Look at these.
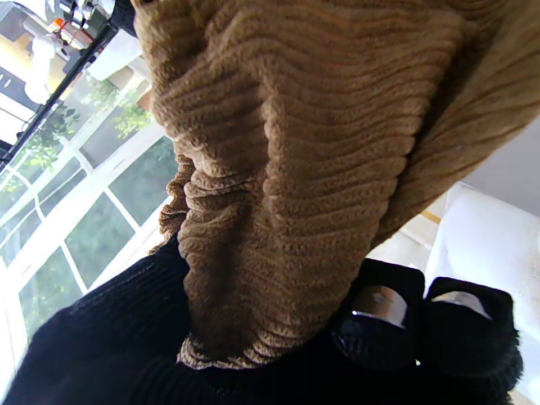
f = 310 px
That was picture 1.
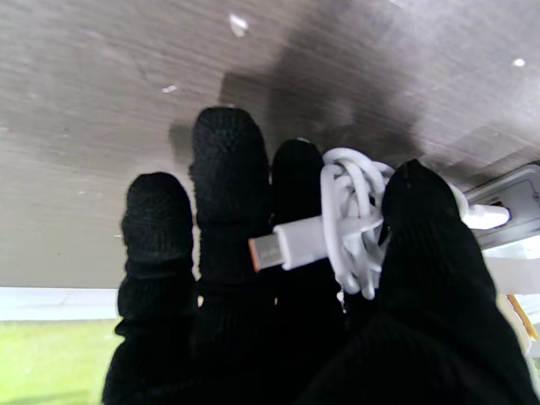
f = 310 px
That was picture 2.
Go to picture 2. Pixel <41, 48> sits 6.3 cm from the camera.
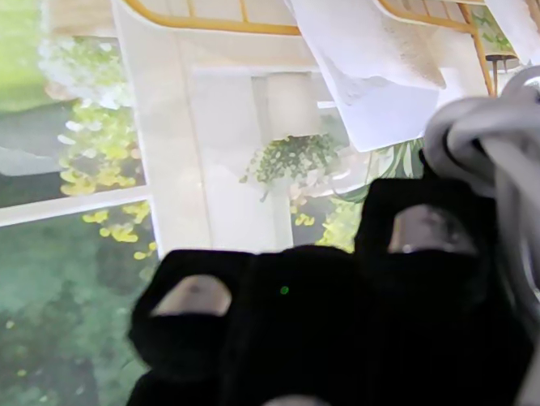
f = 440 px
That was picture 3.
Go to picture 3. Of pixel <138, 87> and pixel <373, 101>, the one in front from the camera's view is pixel <138, 87>.
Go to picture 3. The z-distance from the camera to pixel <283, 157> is 47.1 cm.
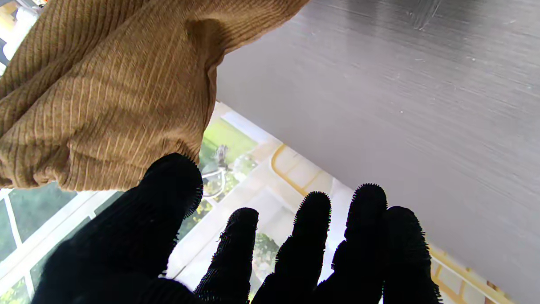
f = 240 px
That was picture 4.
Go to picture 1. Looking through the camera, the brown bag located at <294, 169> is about 7.9 cm away.
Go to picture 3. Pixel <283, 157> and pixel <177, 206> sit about 11.8 cm from each other.
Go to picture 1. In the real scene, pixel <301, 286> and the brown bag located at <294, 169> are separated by 3.2 cm, point to point.
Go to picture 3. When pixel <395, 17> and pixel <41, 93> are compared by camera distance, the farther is pixel <395, 17>.
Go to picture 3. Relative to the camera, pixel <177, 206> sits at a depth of 42.2 cm.
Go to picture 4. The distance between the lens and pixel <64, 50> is 11.9 cm.
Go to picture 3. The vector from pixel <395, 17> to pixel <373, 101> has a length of 11.9 cm.
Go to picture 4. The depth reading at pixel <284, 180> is 51.8 cm.
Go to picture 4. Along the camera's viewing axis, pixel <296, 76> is 33.4 cm out.
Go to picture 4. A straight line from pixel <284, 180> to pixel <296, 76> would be 24.7 cm long.
